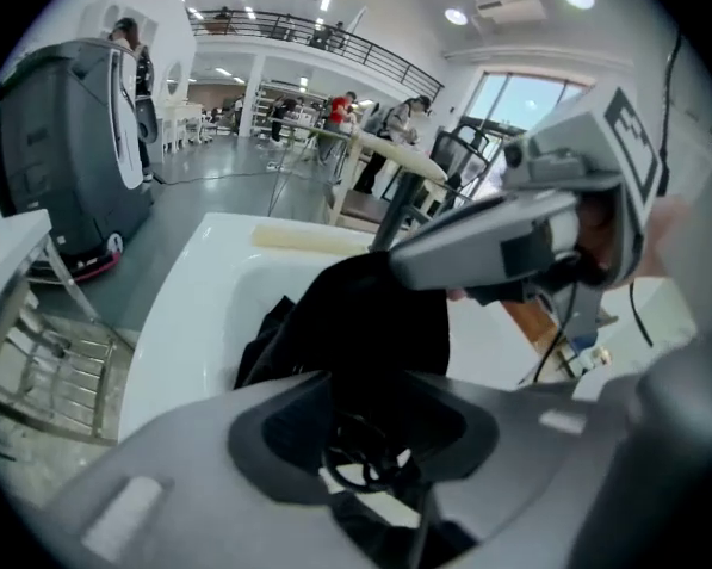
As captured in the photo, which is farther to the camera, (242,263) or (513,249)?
(242,263)

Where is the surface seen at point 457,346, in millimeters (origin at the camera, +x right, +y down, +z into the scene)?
(184, 113, 293)

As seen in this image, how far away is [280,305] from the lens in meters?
0.304

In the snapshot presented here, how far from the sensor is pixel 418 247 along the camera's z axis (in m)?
0.093

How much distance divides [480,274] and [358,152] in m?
0.587

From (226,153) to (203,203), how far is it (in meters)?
1.940

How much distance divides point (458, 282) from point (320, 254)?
0.858 feet

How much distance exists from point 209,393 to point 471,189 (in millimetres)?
5305

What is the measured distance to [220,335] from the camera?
0.166 metres

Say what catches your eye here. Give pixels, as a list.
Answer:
- black looped cord (359, 468)

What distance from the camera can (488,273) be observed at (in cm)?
7.7

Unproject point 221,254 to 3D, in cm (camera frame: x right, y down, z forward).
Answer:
(-20.6, -4.5, 23.6)

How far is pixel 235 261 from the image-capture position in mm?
239

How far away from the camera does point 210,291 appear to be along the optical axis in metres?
0.193

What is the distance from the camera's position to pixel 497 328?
359 mm

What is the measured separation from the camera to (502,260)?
7.2 centimetres

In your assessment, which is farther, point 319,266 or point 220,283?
point 319,266

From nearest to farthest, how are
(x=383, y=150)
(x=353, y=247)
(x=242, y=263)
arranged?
(x=242, y=263)
(x=353, y=247)
(x=383, y=150)
